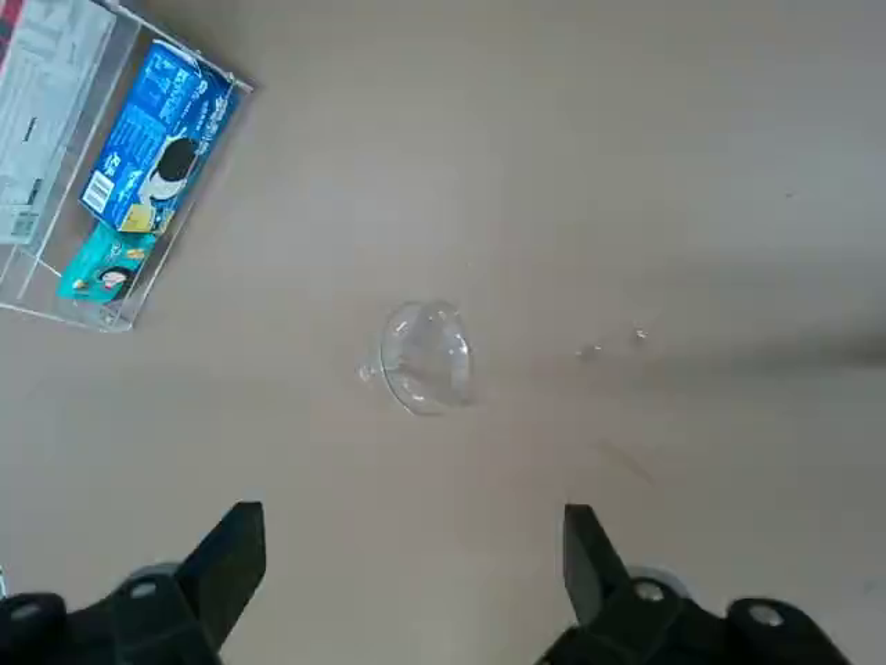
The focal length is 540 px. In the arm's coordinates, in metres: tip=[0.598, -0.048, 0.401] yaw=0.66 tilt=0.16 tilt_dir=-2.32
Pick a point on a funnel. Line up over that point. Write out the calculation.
Funnel: pixel (429, 358)
Where the gripper would land: (505, 330)
Gap right in the image ≈ -0.080 m
Gap up in the image ≈ -0.031 m
Image right, in the arm's axes = (cos(yaw), sin(yaw)) = (cos(0.66), sin(0.66)) = (0.790, 0.613)
Image up, in the arm's axes = (-sin(yaw), cos(yaw)) = (-0.613, 0.790)
Move = gap right × image right + gap up × image up = -0.080 × (0.790, 0.613) + (-0.031) × (-0.613, 0.790) = (-0.044, -0.074) m
New position = tip + move = (0.598, -0.048) + (-0.044, -0.074) = (0.554, -0.122) m
Distance to move = √((-0.044)² + (-0.074)²) = 0.086 m
Lined up to begin with (within 0.02 m)? 0.086 ≥ 0.02, so no
